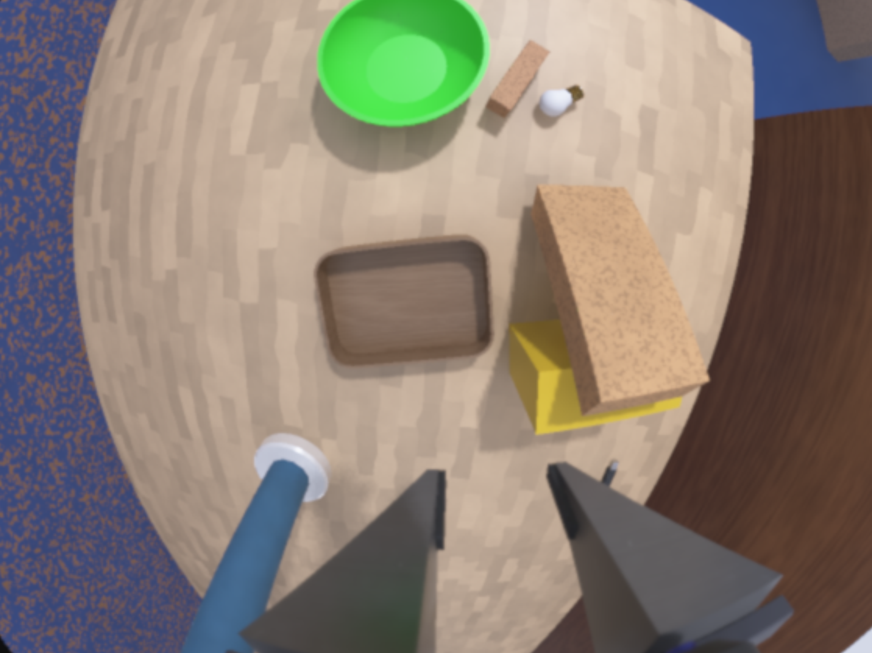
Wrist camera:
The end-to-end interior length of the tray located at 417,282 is 133mm.
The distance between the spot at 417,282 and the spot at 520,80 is 187mm.
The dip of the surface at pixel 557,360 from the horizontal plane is 90 deg.
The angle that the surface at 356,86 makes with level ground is 43 deg.
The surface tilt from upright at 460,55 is 45 deg.
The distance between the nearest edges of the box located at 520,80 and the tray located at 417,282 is 105mm.
